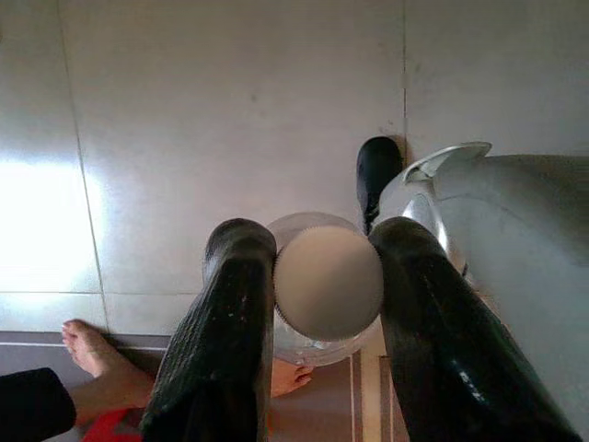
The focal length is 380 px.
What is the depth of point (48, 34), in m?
0.678
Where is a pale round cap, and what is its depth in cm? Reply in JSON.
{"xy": [328, 272], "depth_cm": 8.8}
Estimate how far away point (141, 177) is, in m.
0.694
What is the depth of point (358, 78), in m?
0.603
